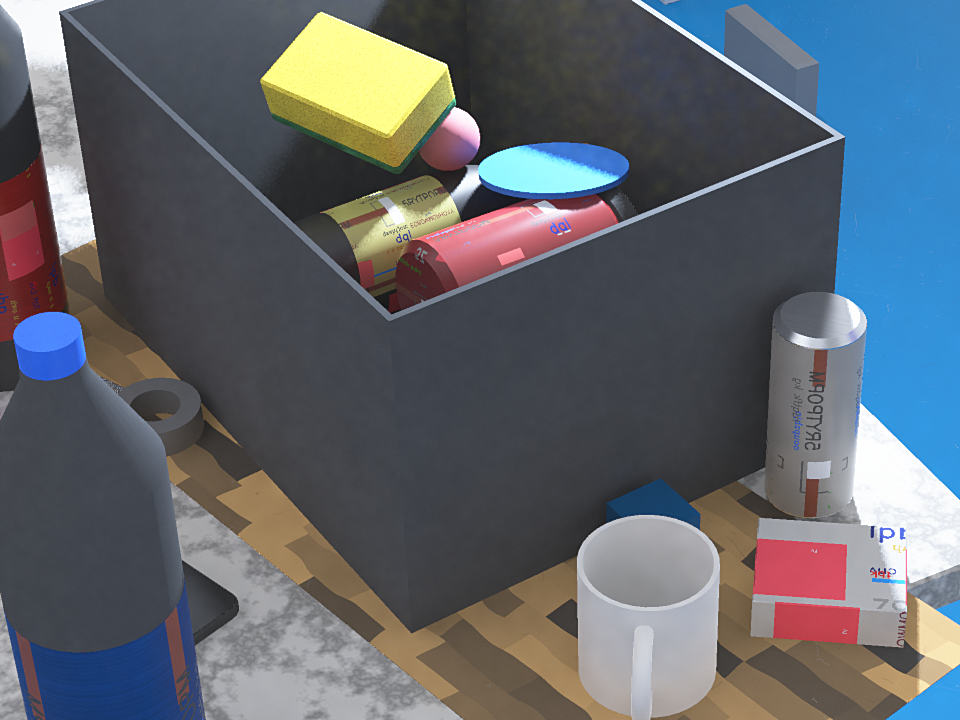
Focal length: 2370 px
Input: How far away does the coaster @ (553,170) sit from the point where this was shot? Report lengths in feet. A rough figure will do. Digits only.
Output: 5
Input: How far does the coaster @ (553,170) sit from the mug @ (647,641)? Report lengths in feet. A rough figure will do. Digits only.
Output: 1
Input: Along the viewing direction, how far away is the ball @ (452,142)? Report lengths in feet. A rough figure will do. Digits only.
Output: 5
